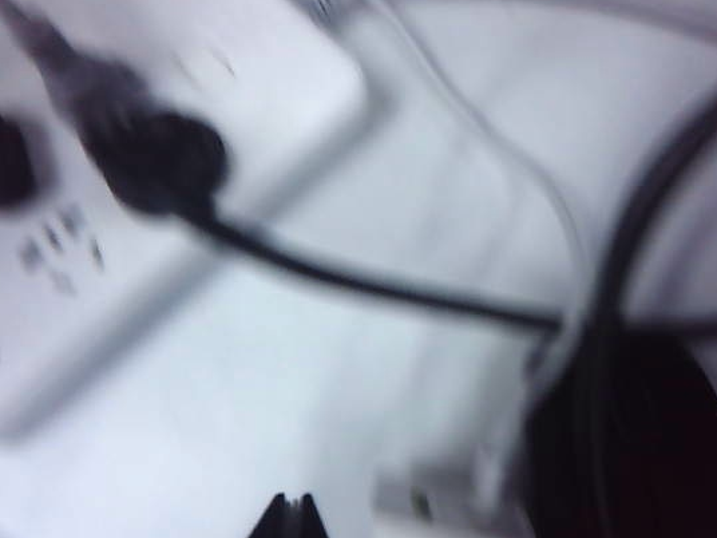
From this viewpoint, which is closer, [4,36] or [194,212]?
[194,212]

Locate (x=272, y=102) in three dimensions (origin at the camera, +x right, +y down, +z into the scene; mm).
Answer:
(-28, -55, 201)

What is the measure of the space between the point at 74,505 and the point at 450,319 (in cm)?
14.5

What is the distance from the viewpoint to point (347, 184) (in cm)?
22.6

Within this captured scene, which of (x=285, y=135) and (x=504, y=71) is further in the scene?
(x=504, y=71)

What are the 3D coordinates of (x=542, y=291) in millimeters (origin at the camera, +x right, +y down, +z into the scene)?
(65, 8, 215)

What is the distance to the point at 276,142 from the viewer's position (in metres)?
0.198

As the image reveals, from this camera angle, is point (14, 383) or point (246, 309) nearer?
point (14, 383)

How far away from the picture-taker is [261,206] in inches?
8.24

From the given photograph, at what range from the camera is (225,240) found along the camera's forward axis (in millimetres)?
199

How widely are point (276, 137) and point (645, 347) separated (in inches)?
5.28

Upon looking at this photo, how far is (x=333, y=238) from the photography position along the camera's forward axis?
0.222 meters

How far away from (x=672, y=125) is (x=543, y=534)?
0.495ft

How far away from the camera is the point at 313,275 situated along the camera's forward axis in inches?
8.65

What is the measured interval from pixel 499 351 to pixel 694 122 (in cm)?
11.0

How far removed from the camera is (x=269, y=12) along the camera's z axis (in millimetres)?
207

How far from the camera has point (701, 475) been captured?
0.564 ft

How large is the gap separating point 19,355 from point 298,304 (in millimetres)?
90

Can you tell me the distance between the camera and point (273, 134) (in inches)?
7.82

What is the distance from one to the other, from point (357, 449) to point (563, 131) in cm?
13.7

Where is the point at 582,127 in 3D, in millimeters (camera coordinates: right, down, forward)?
(82, -52, 226)
